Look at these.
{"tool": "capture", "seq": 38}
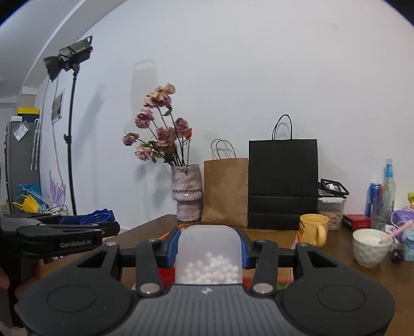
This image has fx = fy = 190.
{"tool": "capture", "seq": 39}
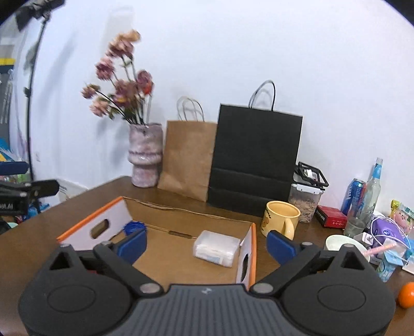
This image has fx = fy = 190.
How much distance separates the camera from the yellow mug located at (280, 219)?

43.7 centimeters

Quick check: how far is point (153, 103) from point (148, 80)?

21.4 centimeters

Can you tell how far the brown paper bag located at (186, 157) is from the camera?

65.8 centimeters

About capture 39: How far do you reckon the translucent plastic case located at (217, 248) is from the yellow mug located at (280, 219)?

17.8 centimeters

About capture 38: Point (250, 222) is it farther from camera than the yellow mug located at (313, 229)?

yes

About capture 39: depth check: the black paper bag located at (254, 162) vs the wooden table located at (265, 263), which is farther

the black paper bag

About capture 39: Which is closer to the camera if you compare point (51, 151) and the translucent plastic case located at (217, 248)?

the translucent plastic case located at (217, 248)

